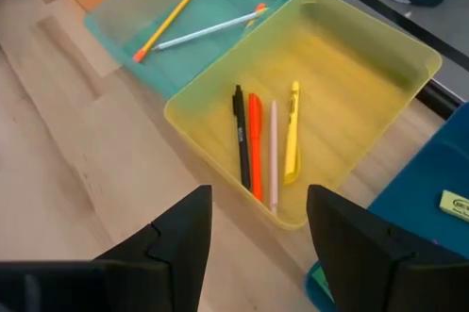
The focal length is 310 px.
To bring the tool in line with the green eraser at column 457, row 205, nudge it right.
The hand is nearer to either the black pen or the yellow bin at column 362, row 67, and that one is the black pen.
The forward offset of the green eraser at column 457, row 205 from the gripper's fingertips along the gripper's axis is 18.0 centimetres.
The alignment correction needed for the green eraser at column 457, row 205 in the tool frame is 22.0 centimetres right and 11.6 centimetres down.
